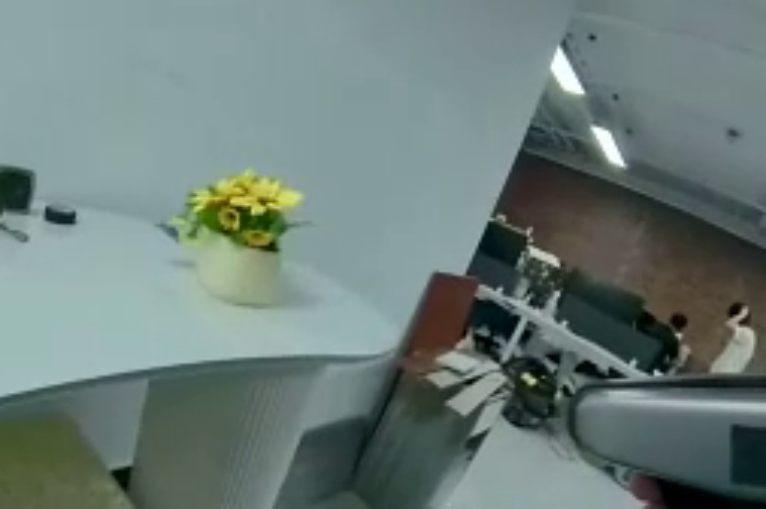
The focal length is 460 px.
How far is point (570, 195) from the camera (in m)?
5.671
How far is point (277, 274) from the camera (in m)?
0.611
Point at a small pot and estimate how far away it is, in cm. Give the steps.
Location: (243, 274)
Edge pixels: (198, 271), (280, 271)
Size in the image = 280 − 198 = 82 px
Physical size ≈ 10.8 cm
Depth = focal length × physical size ÷ size in the image = 460 × 10.8 ÷ 82 = 60.6 cm
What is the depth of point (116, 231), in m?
0.672
